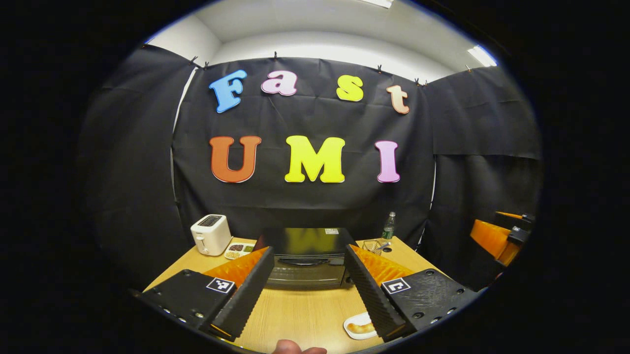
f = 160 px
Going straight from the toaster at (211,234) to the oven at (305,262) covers 16 inches.
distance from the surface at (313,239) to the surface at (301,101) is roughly 32 inches
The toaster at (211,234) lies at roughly 19 inches from the camera.
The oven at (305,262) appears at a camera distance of 14 inches.
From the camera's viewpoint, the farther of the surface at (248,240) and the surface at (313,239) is the surface at (248,240).
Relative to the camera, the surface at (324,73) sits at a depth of 32 inches.
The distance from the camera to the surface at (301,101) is 32 inches.
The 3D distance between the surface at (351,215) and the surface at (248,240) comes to 23 inches.
